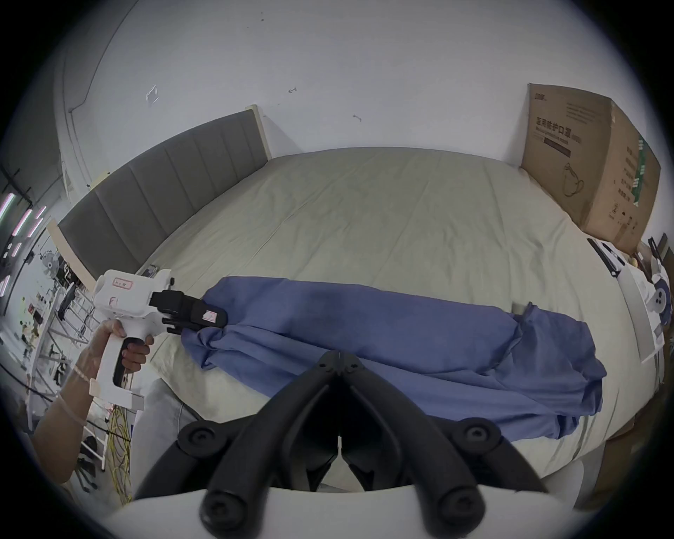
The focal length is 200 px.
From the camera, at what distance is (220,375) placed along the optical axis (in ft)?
0.729

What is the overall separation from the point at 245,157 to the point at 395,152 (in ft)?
2.539

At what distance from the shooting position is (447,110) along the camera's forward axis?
2.164 ft

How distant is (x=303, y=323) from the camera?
0.834 ft

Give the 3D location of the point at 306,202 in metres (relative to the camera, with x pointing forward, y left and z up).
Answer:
(0.523, 0.081, 0.185)

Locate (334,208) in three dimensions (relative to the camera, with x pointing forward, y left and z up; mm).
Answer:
(472, 5, 150)

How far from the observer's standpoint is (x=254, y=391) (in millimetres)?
205

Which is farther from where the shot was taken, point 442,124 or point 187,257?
point 442,124

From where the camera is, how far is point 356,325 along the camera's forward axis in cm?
23.1

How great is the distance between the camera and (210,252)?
0.437 meters

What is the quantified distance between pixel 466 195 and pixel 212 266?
666 millimetres

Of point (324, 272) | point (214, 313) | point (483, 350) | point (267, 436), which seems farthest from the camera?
point (324, 272)

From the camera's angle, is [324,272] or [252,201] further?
[252,201]

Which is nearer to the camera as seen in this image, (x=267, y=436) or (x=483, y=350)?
(x=267, y=436)

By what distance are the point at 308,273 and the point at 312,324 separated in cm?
10.6

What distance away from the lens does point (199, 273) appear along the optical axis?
387mm

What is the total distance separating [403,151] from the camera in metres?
0.791

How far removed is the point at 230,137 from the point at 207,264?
2.556 ft

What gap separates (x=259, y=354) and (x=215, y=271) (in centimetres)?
24.4

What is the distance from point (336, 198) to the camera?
1.671 ft

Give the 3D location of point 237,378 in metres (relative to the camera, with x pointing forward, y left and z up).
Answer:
(0.211, 0.126, -0.138)

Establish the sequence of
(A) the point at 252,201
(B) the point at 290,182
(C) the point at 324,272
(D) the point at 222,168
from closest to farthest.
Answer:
(C) the point at 324,272 → (A) the point at 252,201 → (B) the point at 290,182 → (D) the point at 222,168

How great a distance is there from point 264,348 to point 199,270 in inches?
11.43
